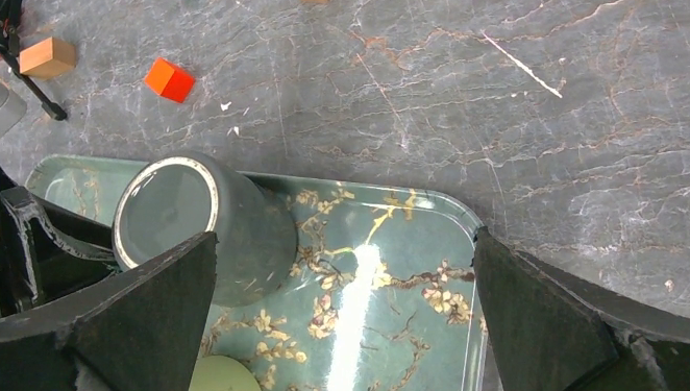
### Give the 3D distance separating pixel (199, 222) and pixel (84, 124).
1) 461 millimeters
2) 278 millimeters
2

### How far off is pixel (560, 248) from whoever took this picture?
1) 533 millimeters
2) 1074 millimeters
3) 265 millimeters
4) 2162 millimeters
3

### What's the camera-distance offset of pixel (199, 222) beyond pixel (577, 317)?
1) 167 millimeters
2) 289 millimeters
1

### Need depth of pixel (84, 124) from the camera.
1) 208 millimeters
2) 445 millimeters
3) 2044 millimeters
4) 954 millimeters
2

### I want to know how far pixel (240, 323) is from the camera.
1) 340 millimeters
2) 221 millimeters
1

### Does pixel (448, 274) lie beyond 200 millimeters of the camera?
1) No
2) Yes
2

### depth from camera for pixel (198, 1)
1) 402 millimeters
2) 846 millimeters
1

